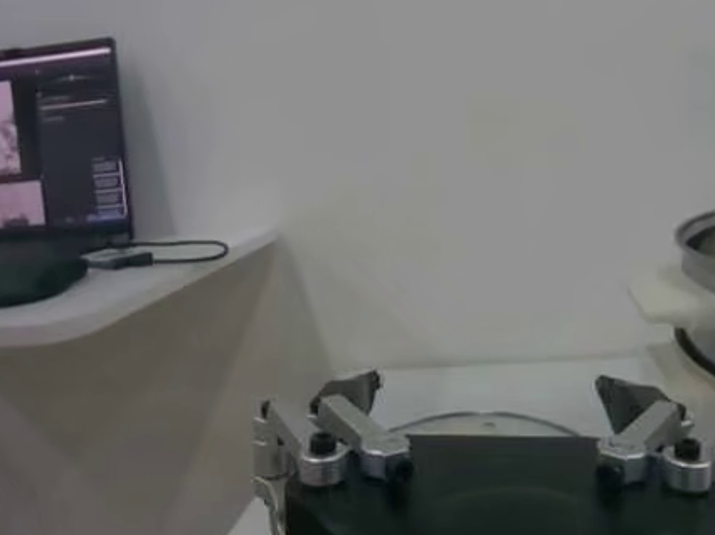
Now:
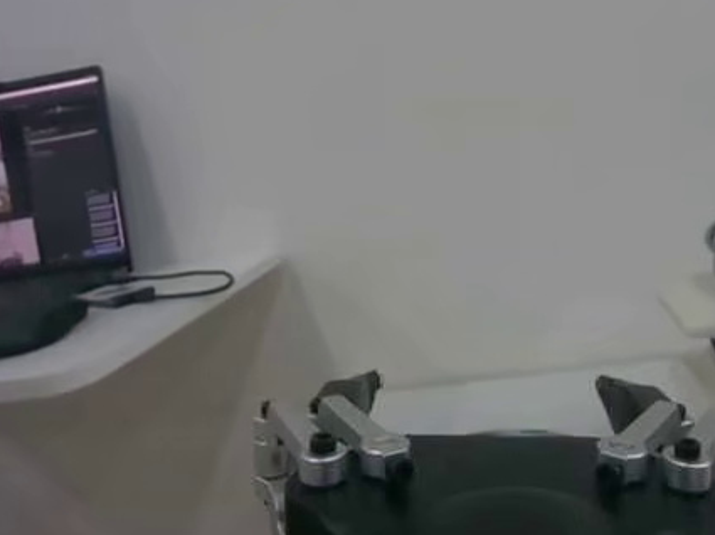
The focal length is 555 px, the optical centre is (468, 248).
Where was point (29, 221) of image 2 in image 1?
[37, 183]
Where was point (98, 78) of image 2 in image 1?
[111, 49]
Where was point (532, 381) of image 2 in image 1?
[513, 368]
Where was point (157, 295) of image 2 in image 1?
[154, 259]
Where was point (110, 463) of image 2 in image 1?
[101, 424]
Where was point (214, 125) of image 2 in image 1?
[220, 101]
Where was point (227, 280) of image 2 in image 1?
[222, 249]
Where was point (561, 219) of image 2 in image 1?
[550, 213]
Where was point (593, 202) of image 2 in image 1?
[582, 198]
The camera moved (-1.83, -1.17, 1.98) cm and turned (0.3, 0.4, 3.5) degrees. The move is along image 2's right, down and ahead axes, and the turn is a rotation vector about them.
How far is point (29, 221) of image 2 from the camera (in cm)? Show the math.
Same point in image 1: (37, 183)
Lens distortion: small
With the camera's turn undone = (37, 183) rotated by (-0.3, -0.4, -3.5) degrees = (28, 212)
Parallax in y = 212 - 221 = -9 px, too small to triangulate
Depth by eye ≈ 69.2 cm
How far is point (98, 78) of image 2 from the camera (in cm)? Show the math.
Same point in image 1: (111, 49)
Lens distortion: small
With the camera's turn undone = (111, 49) rotated by (-0.3, -0.4, -3.5) degrees = (95, 74)
Parallax in y = 74 - 78 = -4 px, too small to triangulate
Depth by eye ≈ 66.4 cm
